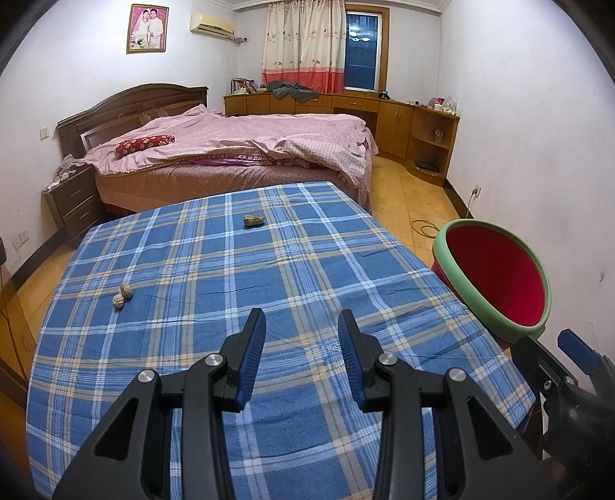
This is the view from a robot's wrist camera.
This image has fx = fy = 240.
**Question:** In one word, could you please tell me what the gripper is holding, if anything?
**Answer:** Nothing

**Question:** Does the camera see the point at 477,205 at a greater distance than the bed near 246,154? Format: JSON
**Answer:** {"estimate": true}

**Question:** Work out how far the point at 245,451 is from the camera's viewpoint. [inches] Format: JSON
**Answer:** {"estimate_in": 5}

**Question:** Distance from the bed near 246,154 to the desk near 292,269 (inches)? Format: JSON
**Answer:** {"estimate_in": 33}

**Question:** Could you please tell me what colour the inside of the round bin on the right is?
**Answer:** The inside of the bin is red.

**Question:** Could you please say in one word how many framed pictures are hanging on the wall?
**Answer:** One

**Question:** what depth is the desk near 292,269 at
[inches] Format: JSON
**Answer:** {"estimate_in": 11}

